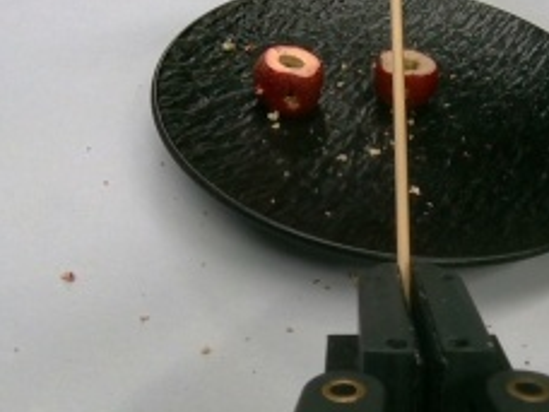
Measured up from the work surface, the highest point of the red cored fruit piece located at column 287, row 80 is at 3.1 cm.
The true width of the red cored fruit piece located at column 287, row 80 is 2.8 cm.
